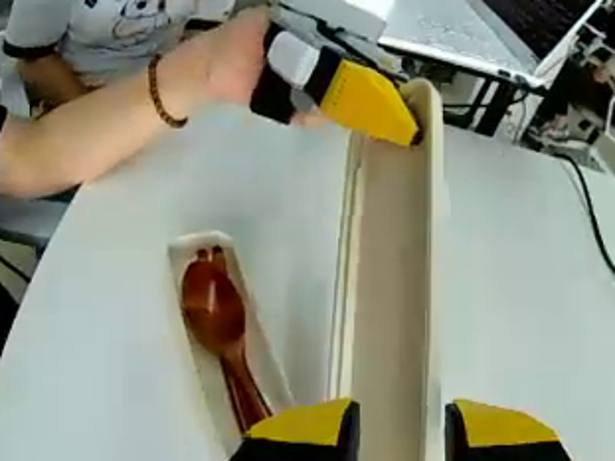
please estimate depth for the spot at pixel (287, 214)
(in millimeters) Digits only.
364

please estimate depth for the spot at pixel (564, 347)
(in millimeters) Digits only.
313

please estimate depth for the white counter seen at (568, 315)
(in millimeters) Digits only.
341

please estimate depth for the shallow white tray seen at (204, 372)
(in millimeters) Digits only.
255

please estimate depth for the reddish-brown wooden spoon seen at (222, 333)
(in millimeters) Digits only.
257

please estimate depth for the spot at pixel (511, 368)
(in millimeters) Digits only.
293

